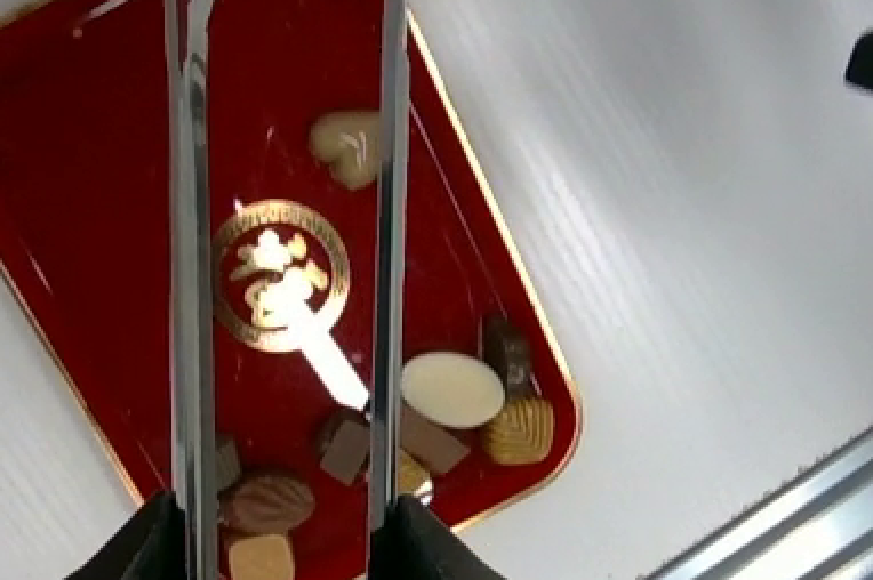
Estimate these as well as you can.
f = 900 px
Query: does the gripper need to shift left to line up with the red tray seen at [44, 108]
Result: Yes
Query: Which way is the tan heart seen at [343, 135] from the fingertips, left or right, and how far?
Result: 1.9 cm to the right
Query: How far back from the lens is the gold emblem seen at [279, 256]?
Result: 33.7 cm
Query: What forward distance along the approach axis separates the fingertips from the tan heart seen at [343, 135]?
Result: 19.6 cm
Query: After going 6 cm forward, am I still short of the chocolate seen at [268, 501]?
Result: Yes
